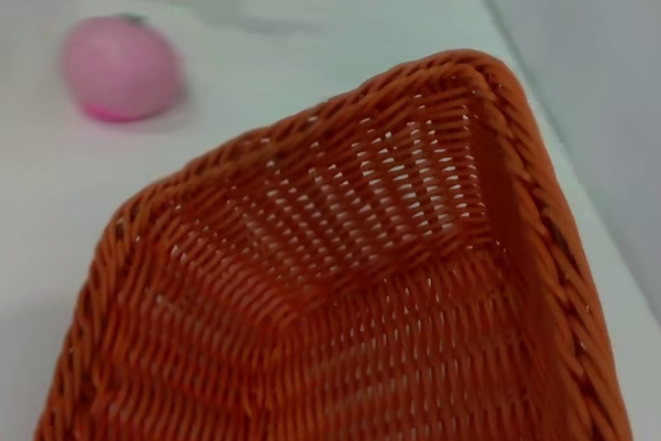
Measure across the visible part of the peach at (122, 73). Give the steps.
Physical size ≈ 6.3 cm
Edges: (108, 15), (135, 122)
Size in pixels = √((135 - 108)² + (122 - 15)²) = 110 px
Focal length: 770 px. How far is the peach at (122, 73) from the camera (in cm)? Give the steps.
Depth = focal length · physical size / size in pixels = 770 · 6.3 / 110 = 44.1 cm
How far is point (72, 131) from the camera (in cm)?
44.9
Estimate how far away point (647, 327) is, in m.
0.46
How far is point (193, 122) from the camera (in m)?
0.48
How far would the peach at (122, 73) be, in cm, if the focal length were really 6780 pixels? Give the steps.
Depth = focal length · physical size / size in pixels = 6780 · 6.3 / 110 = 388.3 cm
